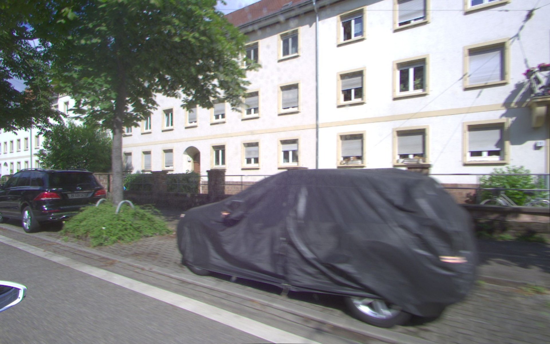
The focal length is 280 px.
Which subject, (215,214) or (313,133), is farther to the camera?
(313,133)

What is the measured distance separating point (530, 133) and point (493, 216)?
6.74 meters

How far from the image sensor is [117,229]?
6.82 meters

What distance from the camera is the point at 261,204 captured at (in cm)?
393

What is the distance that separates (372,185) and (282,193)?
3.86 feet

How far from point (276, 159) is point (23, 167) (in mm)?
40579

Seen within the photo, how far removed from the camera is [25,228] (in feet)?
27.0

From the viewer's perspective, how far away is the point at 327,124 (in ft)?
48.6

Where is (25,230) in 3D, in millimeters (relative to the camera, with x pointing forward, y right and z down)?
(8080, -7169, 1462)

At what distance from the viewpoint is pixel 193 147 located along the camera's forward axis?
20596 mm

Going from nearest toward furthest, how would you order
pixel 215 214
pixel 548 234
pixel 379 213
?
pixel 379 213, pixel 215 214, pixel 548 234

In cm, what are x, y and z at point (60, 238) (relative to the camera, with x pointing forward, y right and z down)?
(697, -533, 147)

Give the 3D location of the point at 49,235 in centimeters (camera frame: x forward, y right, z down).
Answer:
(744, -598, 147)

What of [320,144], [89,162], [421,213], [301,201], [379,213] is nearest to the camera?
[421,213]

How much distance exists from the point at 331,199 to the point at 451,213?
4.15ft

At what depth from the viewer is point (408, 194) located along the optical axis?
300cm

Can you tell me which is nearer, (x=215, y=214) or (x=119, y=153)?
(x=215, y=214)

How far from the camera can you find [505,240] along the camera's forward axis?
6065mm

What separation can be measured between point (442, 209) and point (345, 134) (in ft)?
38.9

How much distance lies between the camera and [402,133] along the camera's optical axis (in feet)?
42.9

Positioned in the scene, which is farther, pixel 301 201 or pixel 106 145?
pixel 106 145

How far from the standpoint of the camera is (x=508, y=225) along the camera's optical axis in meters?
6.16

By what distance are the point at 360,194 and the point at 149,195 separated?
12.1 metres
